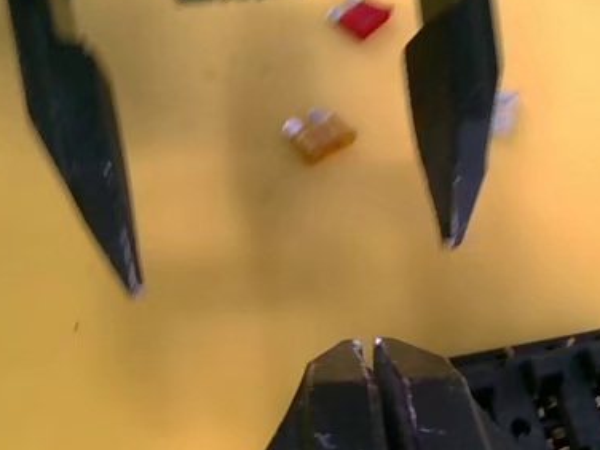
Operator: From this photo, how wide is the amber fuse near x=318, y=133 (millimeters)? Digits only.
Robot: 19
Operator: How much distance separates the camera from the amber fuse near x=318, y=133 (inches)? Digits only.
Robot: 8
